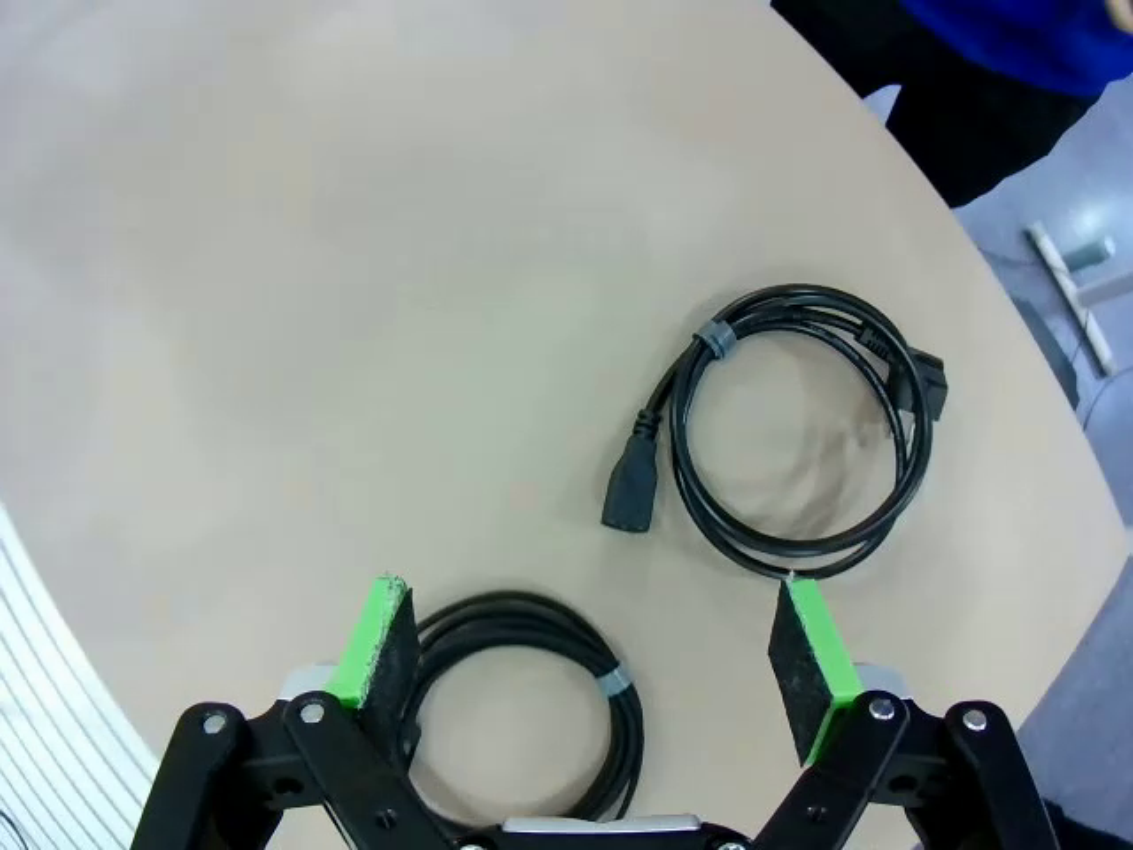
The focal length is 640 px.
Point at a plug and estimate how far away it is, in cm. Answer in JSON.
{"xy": [627, 509], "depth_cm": 29.8}
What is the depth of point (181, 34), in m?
0.315
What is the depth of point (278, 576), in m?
0.295
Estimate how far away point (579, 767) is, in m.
0.302
